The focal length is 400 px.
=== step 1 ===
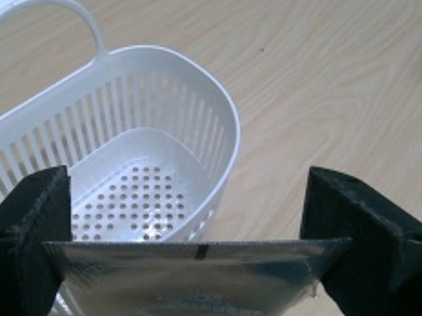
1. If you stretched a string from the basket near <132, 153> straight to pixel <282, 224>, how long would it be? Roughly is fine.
Straight-line distance, the basket near <132, 153> to pixel <282, 224>: 12cm.
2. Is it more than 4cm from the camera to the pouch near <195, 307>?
yes
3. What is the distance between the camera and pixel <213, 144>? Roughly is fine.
Relative to the camera, pixel <213, 144> sits at a depth of 25cm.
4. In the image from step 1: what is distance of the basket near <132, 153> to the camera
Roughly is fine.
The estimated depth of the basket near <132, 153> from the camera is 30cm.
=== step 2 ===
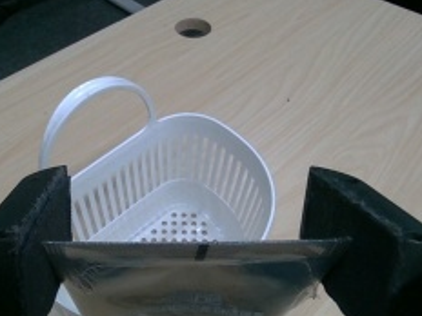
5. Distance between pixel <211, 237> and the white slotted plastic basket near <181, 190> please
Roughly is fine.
The estimated distance from the white slotted plastic basket near <181, 190> to pixel <211, 237> is 5cm.
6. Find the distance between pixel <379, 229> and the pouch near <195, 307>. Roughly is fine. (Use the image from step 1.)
The Euclidean distance from pixel <379, 229> to the pouch near <195, 307> measures 4cm.
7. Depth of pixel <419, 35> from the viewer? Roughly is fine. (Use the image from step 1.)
The estimated depth of pixel <419, 35> from the camera is 47cm.
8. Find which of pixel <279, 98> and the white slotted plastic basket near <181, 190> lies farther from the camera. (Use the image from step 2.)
In terms of distance to the camera, between pixel <279, 98> and the white slotted plastic basket near <181, 190> the larger belongs to pixel <279, 98>.
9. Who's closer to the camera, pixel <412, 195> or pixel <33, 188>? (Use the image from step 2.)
When pixel <412, 195> and pixel <33, 188> are compared by distance to the camera, the closer is pixel <33, 188>.
